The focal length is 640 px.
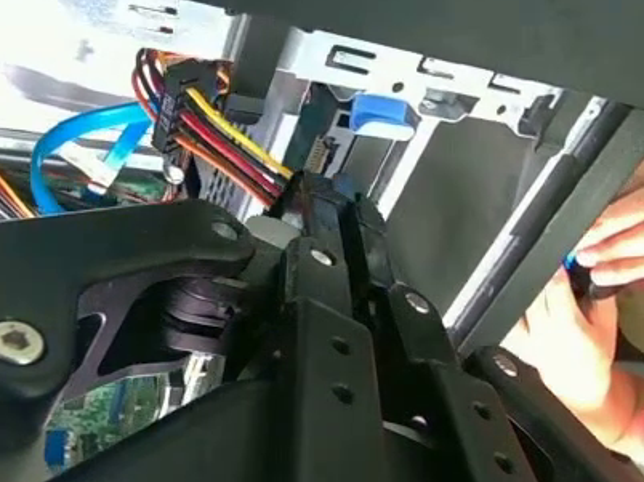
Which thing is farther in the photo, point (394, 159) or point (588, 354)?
point (588, 354)

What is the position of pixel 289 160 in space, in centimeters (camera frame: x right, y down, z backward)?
(-1.0, -2.3, -18.7)

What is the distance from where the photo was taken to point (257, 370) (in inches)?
3.72

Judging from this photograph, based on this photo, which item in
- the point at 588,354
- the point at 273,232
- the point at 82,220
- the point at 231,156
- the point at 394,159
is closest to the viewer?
the point at 82,220

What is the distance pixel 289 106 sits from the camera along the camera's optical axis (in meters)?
0.179

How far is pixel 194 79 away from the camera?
154mm

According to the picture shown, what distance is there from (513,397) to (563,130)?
0.323 feet

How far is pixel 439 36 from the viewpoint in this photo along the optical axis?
0.145 m

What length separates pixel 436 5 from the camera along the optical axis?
14.0cm

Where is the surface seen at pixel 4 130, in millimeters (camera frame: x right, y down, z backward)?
(-156, -54, -303)

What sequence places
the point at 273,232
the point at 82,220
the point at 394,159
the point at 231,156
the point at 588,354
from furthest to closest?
the point at 588,354, the point at 394,159, the point at 231,156, the point at 273,232, the point at 82,220

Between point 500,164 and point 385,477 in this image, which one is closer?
point 385,477

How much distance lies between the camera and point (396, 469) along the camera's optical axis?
0.274ft

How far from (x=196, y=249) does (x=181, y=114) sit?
63 millimetres

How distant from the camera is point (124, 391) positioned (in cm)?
42.9

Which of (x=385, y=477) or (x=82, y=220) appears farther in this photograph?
(x=82, y=220)

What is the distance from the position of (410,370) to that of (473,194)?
0.514 ft

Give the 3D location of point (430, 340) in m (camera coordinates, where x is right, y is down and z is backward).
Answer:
(0.019, 0.018, -0.116)

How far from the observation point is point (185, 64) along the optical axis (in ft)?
0.503

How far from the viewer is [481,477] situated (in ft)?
0.259

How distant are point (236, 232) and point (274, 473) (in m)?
0.052

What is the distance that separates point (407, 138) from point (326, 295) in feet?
0.265

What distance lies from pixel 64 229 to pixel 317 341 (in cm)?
3.9
